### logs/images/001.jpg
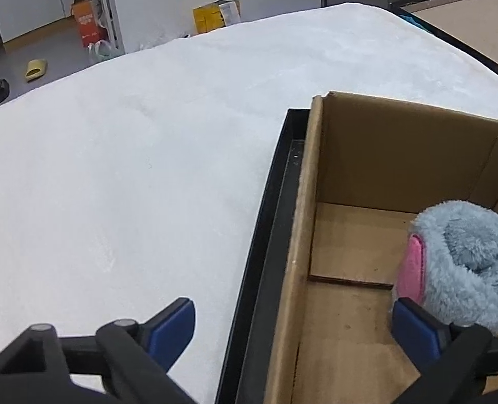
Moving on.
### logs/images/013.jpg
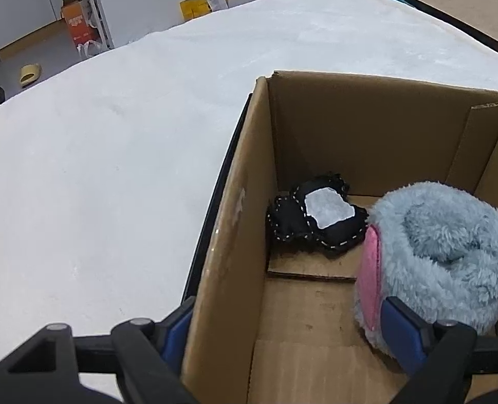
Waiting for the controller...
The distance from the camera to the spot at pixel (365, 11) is 503 millimeters.
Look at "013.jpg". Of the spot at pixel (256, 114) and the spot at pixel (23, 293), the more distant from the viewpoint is the spot at pixel (23, 293).
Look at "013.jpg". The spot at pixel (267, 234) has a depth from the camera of 228 millimeters.
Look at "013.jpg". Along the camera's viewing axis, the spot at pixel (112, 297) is 255 millimeters out.
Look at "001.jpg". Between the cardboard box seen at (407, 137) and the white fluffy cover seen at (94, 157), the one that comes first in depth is the cardboard box.
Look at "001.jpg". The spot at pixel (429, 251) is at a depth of 177 millimeters.
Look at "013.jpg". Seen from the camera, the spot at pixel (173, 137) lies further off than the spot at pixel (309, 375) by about 187 millimeters.
